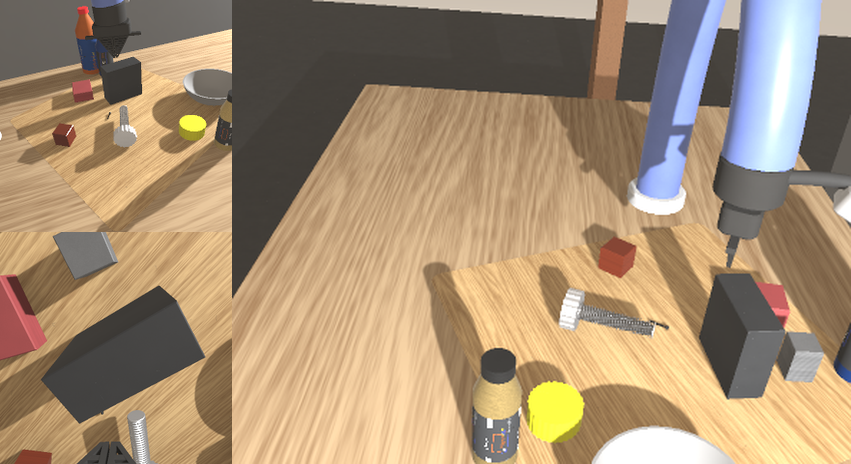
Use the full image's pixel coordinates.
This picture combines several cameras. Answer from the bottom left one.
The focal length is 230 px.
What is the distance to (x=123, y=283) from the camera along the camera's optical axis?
8.49 inches

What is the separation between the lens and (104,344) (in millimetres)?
135

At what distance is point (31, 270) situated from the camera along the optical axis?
21.9 centimetres

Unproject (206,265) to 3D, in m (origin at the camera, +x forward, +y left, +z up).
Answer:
(0.204, -0.084, 0.076)

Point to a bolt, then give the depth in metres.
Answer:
[143,450], 0.244 metres

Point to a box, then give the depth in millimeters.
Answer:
(123,355), 137 millimeters

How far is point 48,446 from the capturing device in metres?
0.29

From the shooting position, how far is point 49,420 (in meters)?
0.28

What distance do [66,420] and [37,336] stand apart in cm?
11.0

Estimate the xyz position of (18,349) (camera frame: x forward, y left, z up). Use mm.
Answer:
(216, 85, -1)

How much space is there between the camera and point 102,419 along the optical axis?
0.887 ft

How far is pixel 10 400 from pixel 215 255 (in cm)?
26.0

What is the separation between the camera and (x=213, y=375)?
24.1cm

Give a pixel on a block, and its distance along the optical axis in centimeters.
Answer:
(86, 248), 16.6 centimeters

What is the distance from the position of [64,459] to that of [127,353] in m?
0.22

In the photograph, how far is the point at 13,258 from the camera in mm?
217
